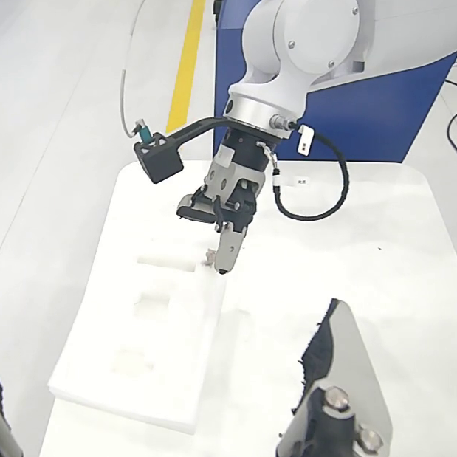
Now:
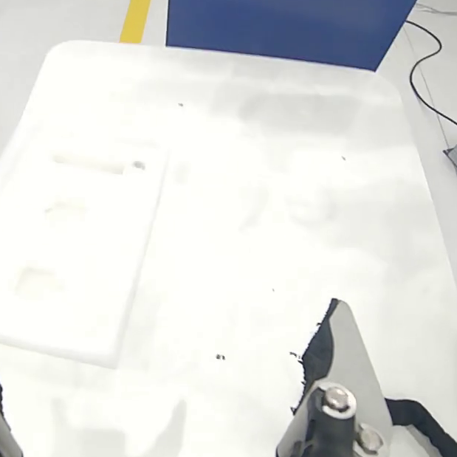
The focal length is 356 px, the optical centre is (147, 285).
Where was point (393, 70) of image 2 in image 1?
[429, 128]
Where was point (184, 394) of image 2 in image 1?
out of view
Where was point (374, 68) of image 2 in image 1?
[401, 159]
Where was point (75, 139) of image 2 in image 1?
[149, 249]
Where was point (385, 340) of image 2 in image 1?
[432, 416]
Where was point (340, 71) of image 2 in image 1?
[371, 165]
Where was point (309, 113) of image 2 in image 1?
[345, 207]
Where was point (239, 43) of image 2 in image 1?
[278, 147]
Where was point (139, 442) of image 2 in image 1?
out of view
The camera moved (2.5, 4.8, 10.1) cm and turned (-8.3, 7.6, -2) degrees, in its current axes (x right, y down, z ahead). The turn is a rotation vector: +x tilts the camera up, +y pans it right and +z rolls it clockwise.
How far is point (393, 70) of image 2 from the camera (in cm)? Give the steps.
Same point in image 1: (429, 128)
Lens distortion: too large to triangulate
Estimated depth ≈ 154.8 cm
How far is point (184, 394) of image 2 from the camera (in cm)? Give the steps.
Same point in image 1: out of view, so can't triangulate
Estimated depth ≈ 35.8 cm
